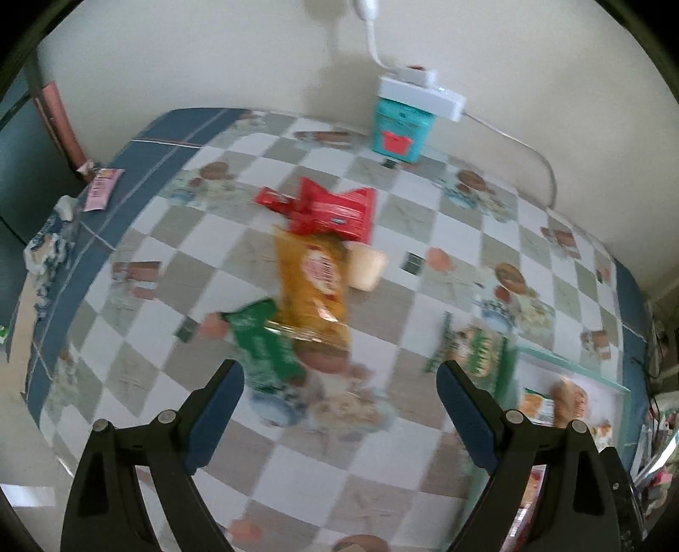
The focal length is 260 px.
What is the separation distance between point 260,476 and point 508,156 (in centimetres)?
52.5

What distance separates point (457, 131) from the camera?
0.323 metres

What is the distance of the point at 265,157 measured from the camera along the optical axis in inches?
13.09

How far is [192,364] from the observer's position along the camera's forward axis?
208 mm

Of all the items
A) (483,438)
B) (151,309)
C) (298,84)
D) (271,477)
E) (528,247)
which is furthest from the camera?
(298,84)

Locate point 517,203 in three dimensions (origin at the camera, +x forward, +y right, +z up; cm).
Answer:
(32.8, 28.7, 14.2)

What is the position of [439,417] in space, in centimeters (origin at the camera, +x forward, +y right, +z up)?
(20.1, 9.0, -11.2)

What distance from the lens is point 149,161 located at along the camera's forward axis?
335 mm

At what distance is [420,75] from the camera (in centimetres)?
22.7

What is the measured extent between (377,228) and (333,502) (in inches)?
10.92

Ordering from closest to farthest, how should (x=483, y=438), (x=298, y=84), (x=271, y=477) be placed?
(x=483, y=438) < (x=271, y=477) < (x=298, y=84)

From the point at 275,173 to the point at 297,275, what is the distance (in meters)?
0.192

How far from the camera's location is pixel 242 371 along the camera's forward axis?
102 millimetres

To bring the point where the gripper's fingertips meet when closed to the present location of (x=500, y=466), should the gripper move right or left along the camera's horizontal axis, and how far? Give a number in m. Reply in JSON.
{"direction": "right", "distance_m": 0.043}

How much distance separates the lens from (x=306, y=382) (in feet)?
0.692

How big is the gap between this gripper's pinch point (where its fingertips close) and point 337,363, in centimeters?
9.3

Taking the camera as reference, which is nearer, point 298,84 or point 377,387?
point 377,387

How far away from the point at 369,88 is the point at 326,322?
0.363 meters

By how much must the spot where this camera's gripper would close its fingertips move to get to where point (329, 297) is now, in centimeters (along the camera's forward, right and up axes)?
(7.4, -0.7, 3.0)

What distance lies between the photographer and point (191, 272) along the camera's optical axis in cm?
24.8

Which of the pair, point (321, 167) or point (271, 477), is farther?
point (321, 167)

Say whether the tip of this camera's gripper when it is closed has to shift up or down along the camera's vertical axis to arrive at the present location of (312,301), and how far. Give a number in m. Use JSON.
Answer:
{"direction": "up", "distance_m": 0.027}

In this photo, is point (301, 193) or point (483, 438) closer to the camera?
point (483, 438)

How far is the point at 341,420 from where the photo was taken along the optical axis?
19.8 centimetres

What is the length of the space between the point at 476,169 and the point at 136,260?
20.20 inches

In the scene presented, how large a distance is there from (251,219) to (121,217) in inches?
8.92

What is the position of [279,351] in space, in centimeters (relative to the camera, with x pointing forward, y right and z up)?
(19.7, -4.6, -4.6)
